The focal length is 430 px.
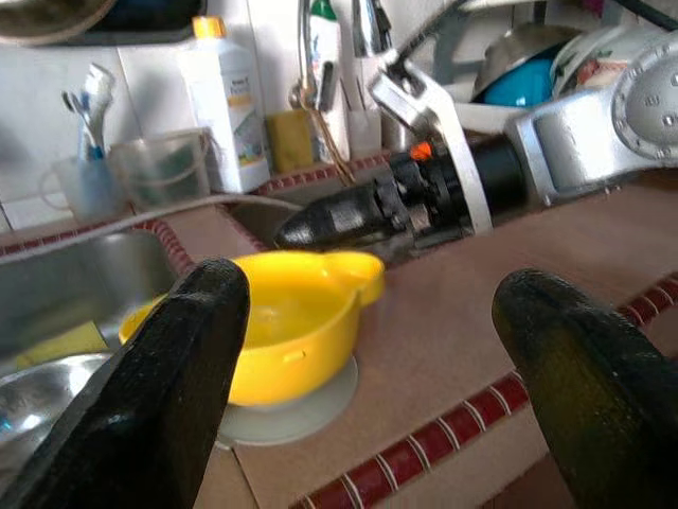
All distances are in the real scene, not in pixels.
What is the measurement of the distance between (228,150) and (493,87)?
18.95 inches

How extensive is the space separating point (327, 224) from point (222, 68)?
387mm

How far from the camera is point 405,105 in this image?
0.249 m

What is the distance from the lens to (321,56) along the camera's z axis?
666 mm

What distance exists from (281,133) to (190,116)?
0.457 feet

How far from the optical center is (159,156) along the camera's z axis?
53.2 cm

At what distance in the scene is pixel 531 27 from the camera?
0.717m

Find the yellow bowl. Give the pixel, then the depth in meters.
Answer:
[278, 325], 0.281 meters

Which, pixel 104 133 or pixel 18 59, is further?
pixel 104 133

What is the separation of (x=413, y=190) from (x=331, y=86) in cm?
47.1

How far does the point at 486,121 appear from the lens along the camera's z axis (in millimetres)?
666

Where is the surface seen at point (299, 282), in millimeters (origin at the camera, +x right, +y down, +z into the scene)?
(-29, 22, 289)

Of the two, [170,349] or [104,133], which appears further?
[104,133]

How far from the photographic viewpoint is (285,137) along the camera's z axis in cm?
69.7

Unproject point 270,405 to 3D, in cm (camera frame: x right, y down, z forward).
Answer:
(-3.8, 8.3, 22.9)

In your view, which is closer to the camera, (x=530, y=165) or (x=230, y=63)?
(x=530, y=165)

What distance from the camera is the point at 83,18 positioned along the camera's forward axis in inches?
19.54

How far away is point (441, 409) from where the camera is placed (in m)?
0.236
